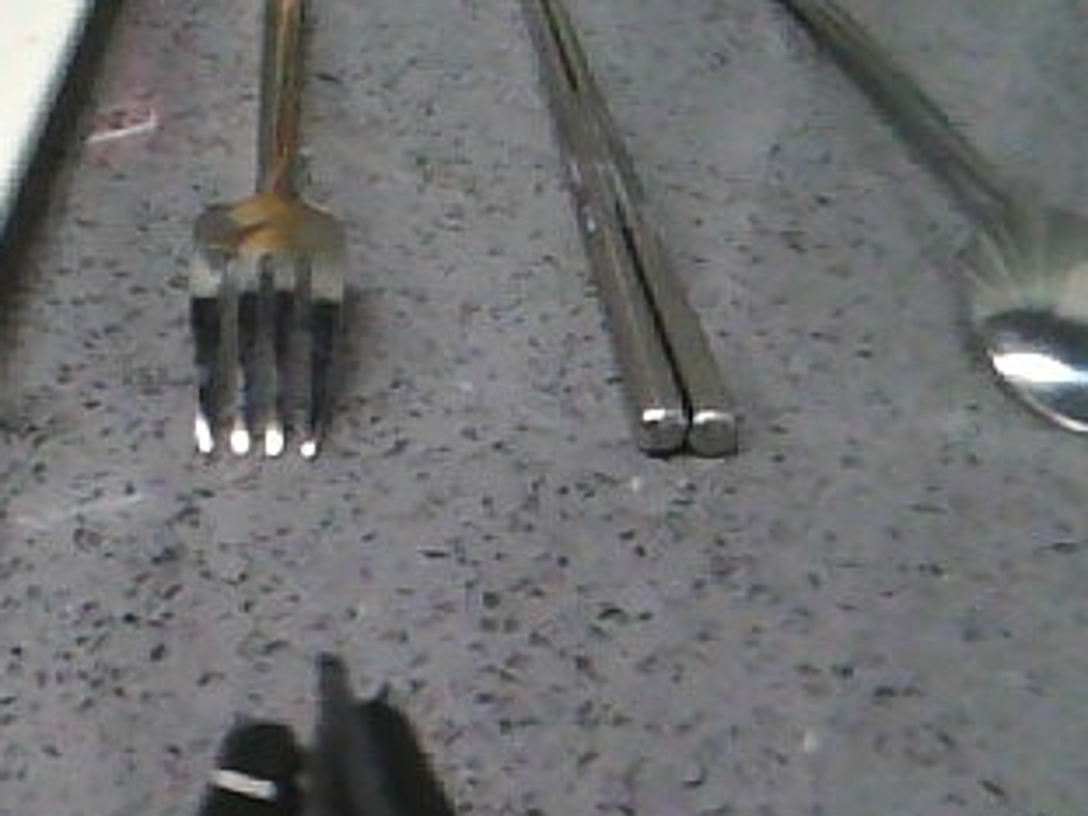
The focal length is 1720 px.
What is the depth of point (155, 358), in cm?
25.8
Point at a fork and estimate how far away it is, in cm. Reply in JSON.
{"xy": [260, 239], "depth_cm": 25.8}
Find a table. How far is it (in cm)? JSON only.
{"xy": [865, 698], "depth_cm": 20.5}
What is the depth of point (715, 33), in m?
0.378
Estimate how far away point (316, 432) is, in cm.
24.2
